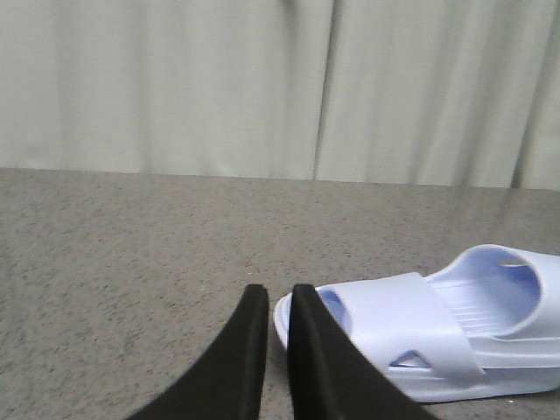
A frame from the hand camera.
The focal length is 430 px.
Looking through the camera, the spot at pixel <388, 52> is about 0.629 meters away.
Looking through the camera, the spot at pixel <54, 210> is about 0.471 meters away.
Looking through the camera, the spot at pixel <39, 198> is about 0.490 meters away.
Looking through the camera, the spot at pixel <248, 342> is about 0.083 meters away.
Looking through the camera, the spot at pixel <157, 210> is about 0.508 meters away.
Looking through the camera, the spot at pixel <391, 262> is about 0.483 meters away.
